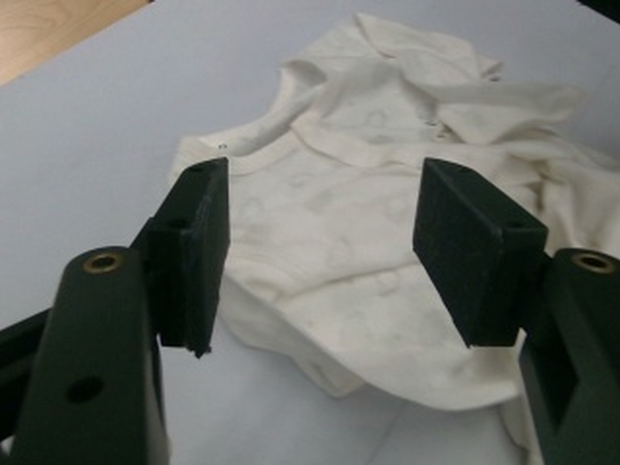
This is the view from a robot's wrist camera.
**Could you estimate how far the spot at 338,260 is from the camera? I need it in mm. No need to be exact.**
214 mm

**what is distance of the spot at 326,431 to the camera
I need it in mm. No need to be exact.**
197 mm

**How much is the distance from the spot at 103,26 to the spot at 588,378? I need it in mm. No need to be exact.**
372 mm

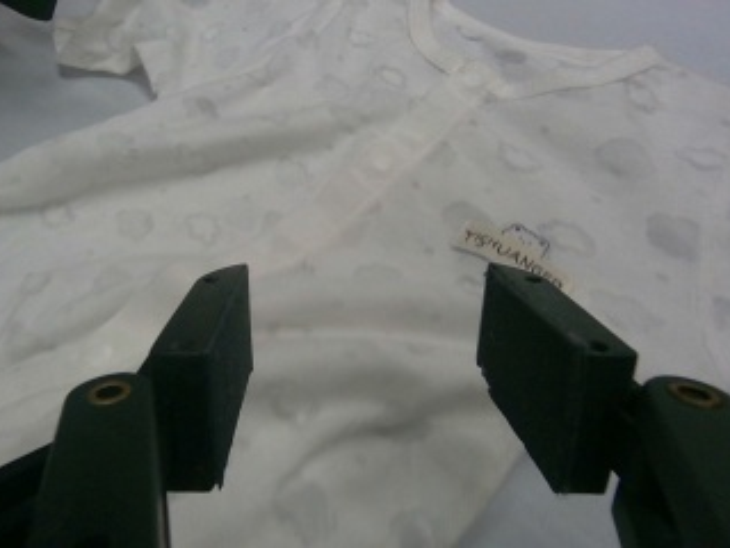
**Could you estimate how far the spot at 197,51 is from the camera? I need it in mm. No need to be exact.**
270 mm

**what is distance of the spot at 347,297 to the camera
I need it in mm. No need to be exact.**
175 mm

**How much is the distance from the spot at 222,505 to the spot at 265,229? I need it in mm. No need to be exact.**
101 mm

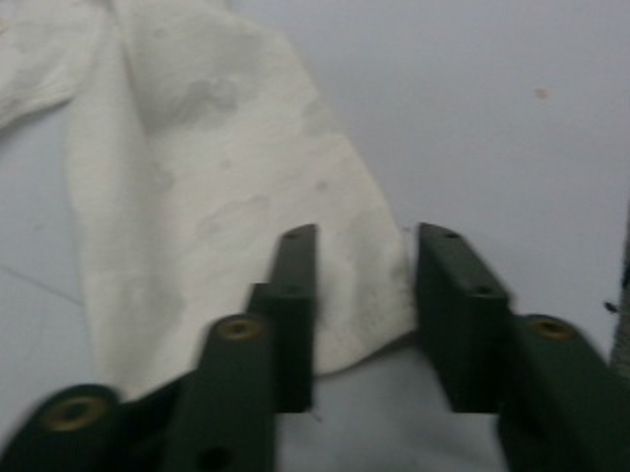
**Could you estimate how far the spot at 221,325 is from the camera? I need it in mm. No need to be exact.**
70 mm

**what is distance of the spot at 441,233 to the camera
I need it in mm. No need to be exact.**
91 mm

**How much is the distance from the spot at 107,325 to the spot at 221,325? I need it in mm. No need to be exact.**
55 mm

